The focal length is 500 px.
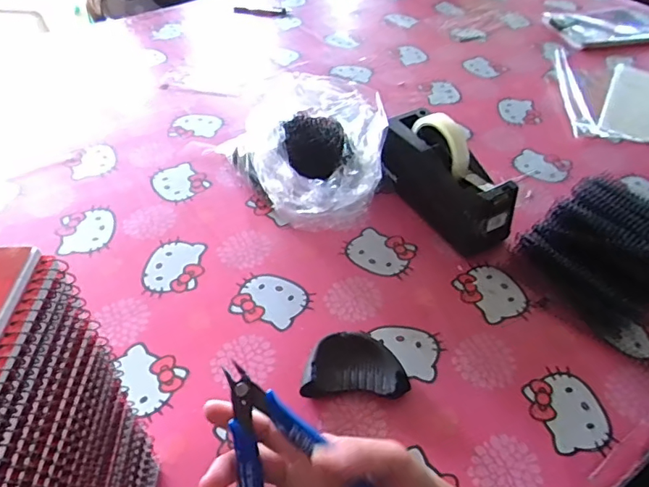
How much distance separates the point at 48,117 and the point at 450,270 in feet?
2.439

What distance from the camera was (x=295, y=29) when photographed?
1.086 meters

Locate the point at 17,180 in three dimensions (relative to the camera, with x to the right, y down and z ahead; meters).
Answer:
(-0.448, -0.092, 0.724)

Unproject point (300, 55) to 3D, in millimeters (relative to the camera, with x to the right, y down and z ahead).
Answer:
(-49, -376, 1000)

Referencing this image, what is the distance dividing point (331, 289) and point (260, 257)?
0.103 meters

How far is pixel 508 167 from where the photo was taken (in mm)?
765

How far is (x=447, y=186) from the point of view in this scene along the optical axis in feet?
2.079

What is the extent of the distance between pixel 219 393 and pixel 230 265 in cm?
17.2

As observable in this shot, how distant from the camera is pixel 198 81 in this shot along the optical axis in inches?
36.44

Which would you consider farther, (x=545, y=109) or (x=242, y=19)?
(x=242, y=19)

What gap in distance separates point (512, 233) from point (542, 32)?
64.8 cm

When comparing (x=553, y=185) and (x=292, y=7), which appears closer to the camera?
(x=553, y=185)

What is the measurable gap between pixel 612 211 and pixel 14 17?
2349 mm

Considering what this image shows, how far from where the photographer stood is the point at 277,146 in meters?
0.664

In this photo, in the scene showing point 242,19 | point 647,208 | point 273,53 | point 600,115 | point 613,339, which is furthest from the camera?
point 242,19

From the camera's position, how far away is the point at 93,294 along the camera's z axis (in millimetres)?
585

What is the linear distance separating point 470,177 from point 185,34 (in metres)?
0.755

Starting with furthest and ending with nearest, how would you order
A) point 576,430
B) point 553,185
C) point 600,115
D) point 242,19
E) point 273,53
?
point 242,19
point 273,53
point 600,115
point 553,185
point 576,430

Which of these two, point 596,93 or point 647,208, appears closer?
point 647,208

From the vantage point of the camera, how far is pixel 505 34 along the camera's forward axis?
1.065 metres

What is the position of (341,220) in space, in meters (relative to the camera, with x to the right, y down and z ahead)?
(0.021, -0.029, 0.635)

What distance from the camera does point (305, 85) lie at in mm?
701

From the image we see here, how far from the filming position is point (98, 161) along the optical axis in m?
0.755
